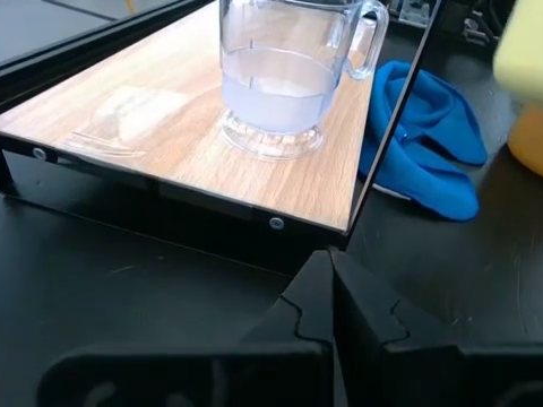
the shelf located at (137,126) distance from viewpoint ... 22 centimeters
more distant of the point at (55,321) / the blue cloth located at (424,140) ... The blue cloth located at (424,140)
3D dist the blue cloth located at (424,140) to the shelf located at (137,126) ... 25 centimeters
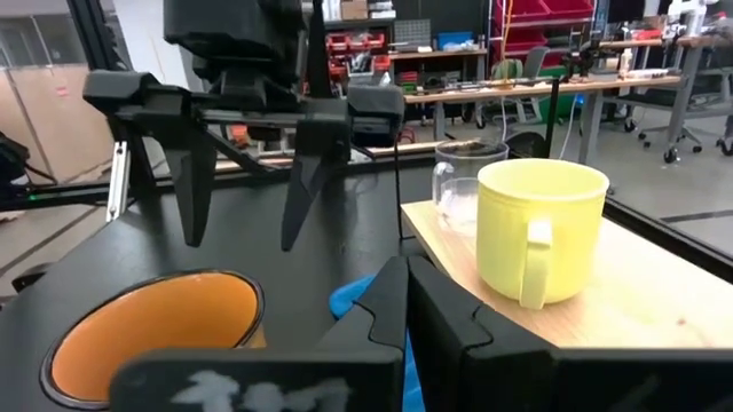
the point at (637,182) distance from viewpoint ... 270 centimeters
more distant of the point at (514,295) / the yellow mug located at (538,230) ... The point at (514,295)
3D dist the point at (58,171) to the point at (637,182) ... 457 centimeters
